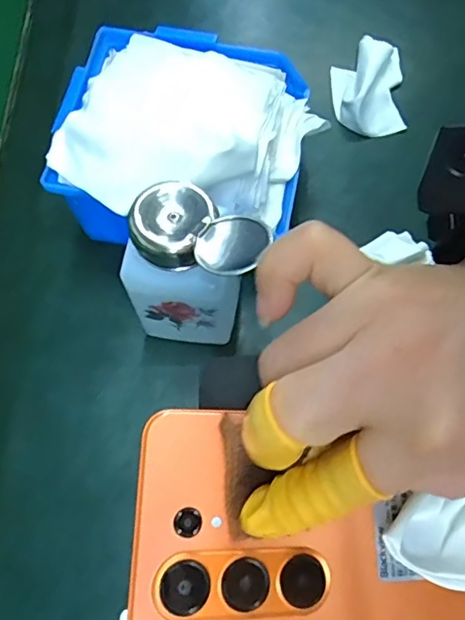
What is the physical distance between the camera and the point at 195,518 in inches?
7.53

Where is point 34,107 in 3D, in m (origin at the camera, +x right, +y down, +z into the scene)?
(-0.136, -0.143, 0.395)

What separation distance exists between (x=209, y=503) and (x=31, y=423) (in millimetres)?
159

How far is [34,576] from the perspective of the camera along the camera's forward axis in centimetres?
28.5

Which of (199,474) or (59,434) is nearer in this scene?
(199,474)

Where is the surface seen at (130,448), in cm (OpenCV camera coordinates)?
(-5.5, 7.7, 31.3)

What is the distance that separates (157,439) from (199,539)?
3.7cm

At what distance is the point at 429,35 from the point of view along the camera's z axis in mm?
417

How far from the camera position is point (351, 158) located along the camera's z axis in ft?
1.26

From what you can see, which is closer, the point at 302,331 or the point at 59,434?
the point at 302,331

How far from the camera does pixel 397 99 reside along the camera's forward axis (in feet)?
1.30

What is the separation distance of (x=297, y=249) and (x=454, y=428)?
6.9 cm

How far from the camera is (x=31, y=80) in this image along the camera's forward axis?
0.41m

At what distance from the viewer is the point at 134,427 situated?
316 mm

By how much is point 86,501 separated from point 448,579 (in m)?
0.19

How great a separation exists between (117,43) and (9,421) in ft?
0.78

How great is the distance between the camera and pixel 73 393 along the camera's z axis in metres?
0.32

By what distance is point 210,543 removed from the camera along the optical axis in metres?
0.19

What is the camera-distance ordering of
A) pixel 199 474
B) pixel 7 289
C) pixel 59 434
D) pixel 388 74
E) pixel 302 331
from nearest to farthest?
pixel 302 331
pixel 199 474
pixel 59 434
pixel 7 289
pixel 388 74

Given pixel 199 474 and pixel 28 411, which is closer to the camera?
pixel 199 474

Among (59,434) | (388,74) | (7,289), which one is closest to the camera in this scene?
(59,434)

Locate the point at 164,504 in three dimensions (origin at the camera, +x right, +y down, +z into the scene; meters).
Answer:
(-0.022, 0.067, 0.193)

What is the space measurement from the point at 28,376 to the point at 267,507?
19.7 cm
